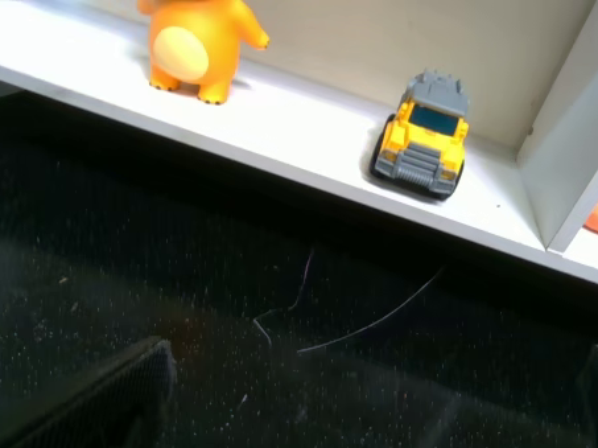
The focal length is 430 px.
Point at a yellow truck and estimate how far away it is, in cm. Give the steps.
Location: (419, 152)
Opposite edges: (389, 118), (463, 143)
Span in the image = sqrt((463 - 389)^2 + (143 - 118)^2) = 78 px
Actual span ≈ 5.5 cm
Depth = focal length * actual span / span in the image = 430 * 5.5 / 78 = 30.3 cm
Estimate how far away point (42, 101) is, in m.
0.462
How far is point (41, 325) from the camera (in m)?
0.251
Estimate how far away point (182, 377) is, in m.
0.250
